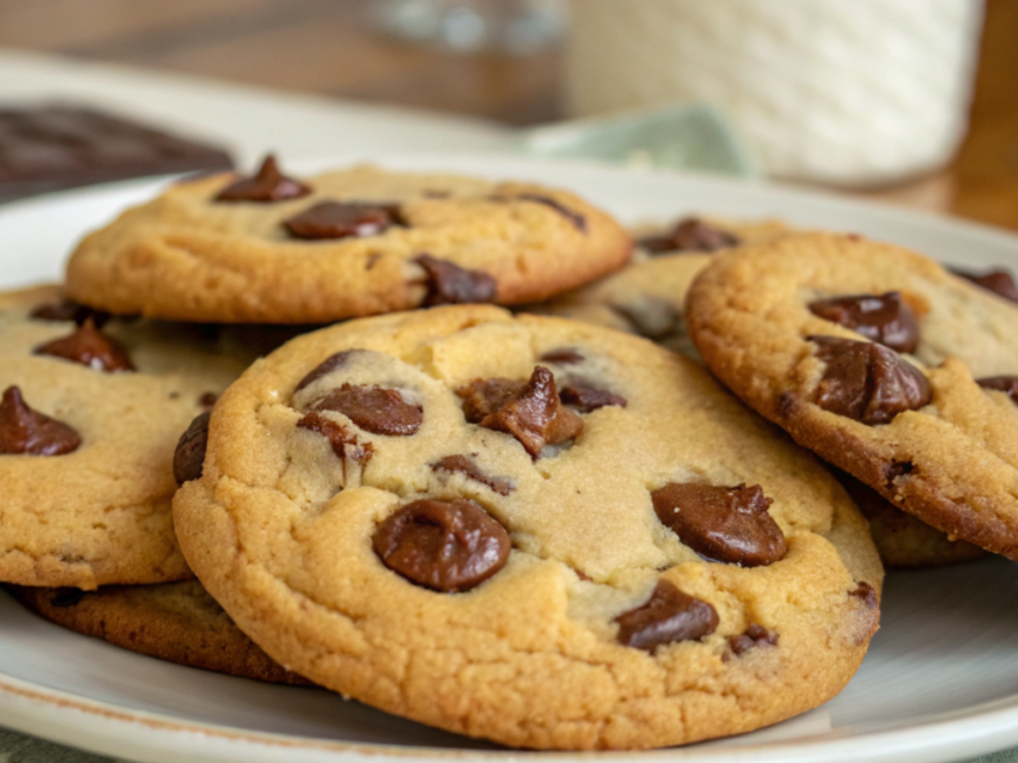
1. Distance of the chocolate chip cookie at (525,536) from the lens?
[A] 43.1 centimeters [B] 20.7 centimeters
B
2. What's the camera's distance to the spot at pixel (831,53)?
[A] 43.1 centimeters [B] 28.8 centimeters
A
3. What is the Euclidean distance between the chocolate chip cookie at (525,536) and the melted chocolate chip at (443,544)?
1.1 centimeters
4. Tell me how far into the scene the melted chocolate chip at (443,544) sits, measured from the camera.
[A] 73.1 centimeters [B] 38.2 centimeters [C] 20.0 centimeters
C
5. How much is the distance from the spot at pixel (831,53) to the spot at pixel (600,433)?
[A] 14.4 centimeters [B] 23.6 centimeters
B
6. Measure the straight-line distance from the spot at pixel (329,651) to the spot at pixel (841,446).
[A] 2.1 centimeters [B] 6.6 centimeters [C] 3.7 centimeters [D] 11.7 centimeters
B
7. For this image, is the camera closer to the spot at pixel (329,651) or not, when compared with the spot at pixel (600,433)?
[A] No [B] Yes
B
